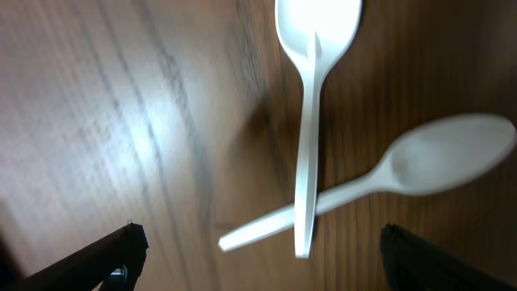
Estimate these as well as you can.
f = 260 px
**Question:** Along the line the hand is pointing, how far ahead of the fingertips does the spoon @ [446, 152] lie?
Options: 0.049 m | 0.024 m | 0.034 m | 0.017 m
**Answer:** 0.049 m

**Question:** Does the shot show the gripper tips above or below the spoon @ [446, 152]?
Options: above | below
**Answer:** below

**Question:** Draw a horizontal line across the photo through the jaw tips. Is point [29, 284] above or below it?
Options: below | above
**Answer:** below

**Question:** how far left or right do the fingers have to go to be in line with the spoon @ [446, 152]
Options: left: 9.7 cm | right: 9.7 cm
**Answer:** right: 9.7 cm

